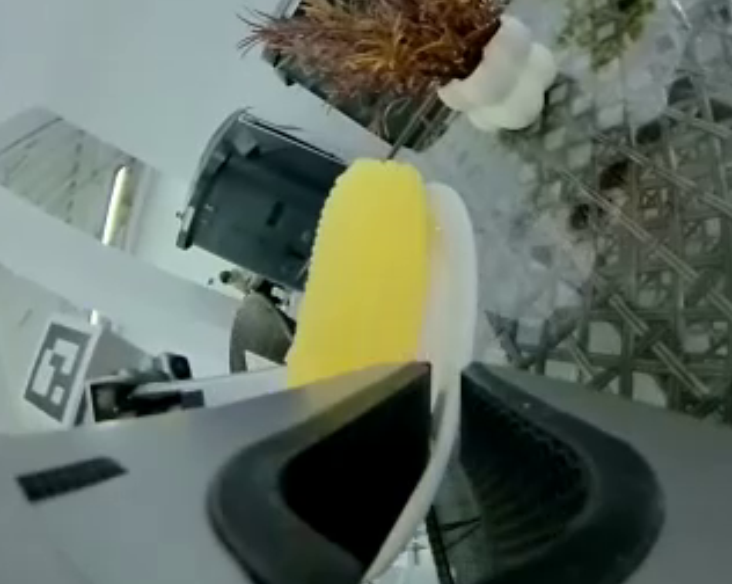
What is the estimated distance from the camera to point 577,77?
24.4 cm

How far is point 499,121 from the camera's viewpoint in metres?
0.284

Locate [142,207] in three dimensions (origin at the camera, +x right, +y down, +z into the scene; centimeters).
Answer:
(-314.1, -100.5, 459.2)

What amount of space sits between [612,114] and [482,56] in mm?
120

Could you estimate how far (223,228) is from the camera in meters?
1.454

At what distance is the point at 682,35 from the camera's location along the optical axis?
146 millimetres

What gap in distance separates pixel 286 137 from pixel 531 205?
4.727ft

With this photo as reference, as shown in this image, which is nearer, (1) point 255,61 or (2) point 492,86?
(2) point 492,86

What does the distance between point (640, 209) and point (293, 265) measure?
59.75 inches

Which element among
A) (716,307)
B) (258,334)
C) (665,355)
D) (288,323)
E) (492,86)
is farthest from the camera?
(258,334)

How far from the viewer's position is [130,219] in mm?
4683

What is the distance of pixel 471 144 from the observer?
377 mm

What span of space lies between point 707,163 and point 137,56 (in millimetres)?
2286

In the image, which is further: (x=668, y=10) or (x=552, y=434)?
(x=668, y=10)

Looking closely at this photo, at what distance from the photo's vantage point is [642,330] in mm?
164

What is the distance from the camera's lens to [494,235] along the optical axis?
0.300 meters

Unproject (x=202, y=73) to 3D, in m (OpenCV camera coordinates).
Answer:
(-0.899, -1.054, 1.555)

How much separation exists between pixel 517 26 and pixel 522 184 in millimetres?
145

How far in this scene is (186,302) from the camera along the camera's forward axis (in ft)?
5.481

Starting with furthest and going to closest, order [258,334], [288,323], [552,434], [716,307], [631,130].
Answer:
[258,334], [288,323], [631,130], [716,307], [552,434]

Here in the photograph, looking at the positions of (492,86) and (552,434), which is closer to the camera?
(552,434)

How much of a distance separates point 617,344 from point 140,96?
232.6 centimetres

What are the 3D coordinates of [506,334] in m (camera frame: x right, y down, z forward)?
(0.105, 0.036, 0.259)
